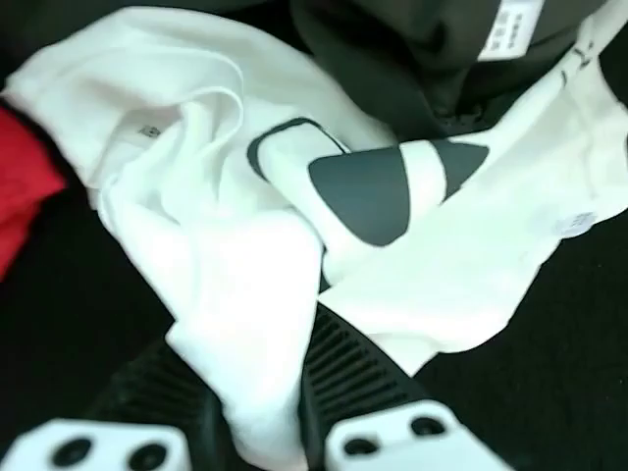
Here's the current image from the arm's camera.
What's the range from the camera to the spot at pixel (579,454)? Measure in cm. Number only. 20.8
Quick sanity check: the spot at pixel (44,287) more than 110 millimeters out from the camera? yes
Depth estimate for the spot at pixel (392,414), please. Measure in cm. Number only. 8.2
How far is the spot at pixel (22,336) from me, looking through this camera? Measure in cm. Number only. 20.2
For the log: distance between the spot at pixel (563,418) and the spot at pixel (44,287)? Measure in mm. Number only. 246
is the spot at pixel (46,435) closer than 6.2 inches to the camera yes
